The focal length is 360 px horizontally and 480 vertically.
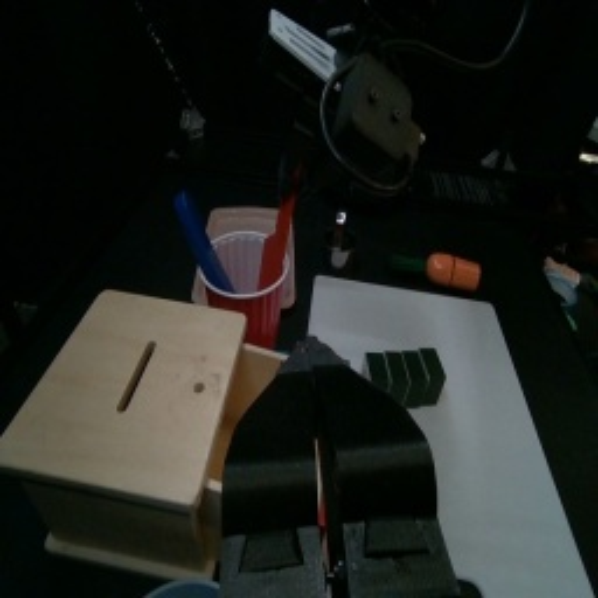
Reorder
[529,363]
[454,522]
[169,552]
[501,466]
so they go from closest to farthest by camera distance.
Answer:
[169,552] → [454,522] → [501,466] → [529,363]

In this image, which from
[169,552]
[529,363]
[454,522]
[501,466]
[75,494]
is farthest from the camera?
[529,363]

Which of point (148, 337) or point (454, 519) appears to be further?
point (454, 519)

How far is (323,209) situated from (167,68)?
415mm

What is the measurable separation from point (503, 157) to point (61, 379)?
3.277 ft

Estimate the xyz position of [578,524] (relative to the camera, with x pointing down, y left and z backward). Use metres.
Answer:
(0.161, -0.274, -0.351)

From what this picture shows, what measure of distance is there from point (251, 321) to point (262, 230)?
29.3cm

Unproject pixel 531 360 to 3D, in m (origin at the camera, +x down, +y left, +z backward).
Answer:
(0.056, -0.316, -0.486)

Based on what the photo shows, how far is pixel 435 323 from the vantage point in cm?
51.5

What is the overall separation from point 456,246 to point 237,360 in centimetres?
49.8

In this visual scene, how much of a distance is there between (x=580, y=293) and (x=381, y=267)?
63.4 cm

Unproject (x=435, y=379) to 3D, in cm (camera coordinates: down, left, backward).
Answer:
(6.1, -15.1, -39.8)

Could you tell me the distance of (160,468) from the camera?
241mm

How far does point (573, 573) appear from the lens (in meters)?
0.322

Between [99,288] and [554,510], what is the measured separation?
591 mm

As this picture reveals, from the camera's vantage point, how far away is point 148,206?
0.660 m

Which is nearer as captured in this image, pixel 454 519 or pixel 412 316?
pixel 454 519

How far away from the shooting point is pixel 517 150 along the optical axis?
901 millimetres

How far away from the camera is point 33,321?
0.451 meters

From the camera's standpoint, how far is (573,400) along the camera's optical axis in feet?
1.470

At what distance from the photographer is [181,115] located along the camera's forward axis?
33.86 inches

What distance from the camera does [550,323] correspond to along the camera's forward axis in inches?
21.17

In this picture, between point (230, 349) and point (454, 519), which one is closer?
point (230, 349)
